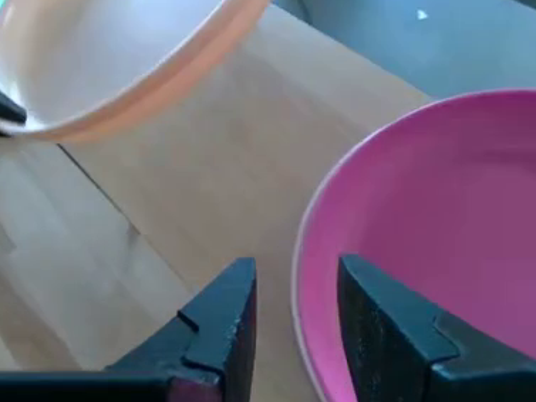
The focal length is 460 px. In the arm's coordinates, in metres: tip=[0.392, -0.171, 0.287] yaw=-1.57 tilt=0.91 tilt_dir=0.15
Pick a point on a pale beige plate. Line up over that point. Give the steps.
Pale beige plate: at (125, 14)
Where the gripper would land: (324, 362)
Gap right in the image: about -0.082 m
Gap up in the image: about 0.157 m
Image right, in the arm's axes = (cos(yaw), sin(yaw)) = (cos(-1.57), sin(-1.57)) = (0.001, -1.000)
Image up, in the arm's axes = (-sin(yaw), cos(yaw)) = (1.000, 0.001)
Move = gap right * image right + gap up * image up = -0.082 * (0.001, -1.000) + 0.157 * (1.000, 0.001) = (0.157, 0.082) m
Target = tip + move = (0.392, -0.171) + (0.157, 0.082) = (0.549, -0.089) m
Length of the move = sqrt(0.157^2 + 0.082^2) = 0.177 m
Lined up before moving (within 0.02 m)? 0.177 >= 0.02, so no
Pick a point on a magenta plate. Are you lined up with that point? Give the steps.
Magenta plate: at (515, 199)
Where the gripper would land: (324, 362)
Gap right in the image: about 0.101 m
Gap up in the image: about 0.077 m
Image right, in the arm's axes = (cos(yaw), sin(yaw)) = (cos(-1.57), sin(-1.57)) = (0.001, -1.000)
Image up, in the arm's axes = (-sin(yaw), cos(yaw)) = (1.000, 0.001)
Move = gap right * image right + gap up * image up = 0.101 * (0.001, -1.000) + 0.077 * (1.000, 0.001) = (0.077, -0.101) m
Target = tip + move = (0.392, -0.171) + (0.077, -0.101) = (0.469, -0.272) m
Length of the move = sqrt(0.077^2 + (-0.101)^2) = 0.127 m
Lined up (within 0.02 m)? 0.127 >= 0.02, so no
